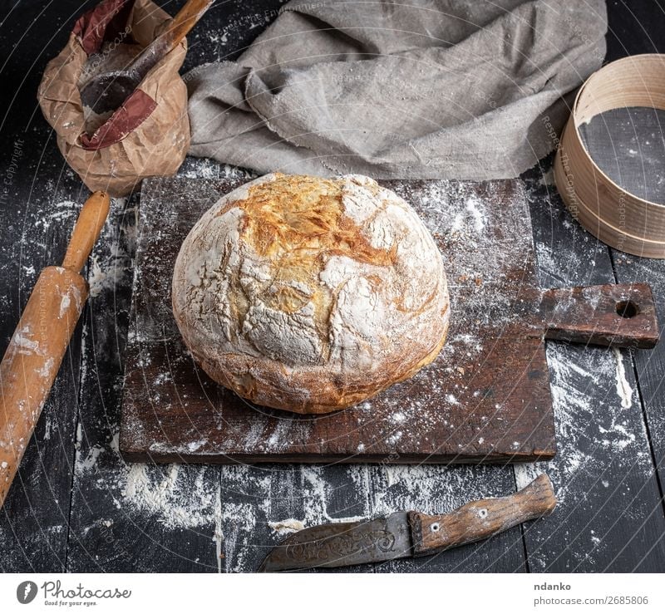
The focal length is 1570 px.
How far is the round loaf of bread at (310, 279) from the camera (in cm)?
115.0
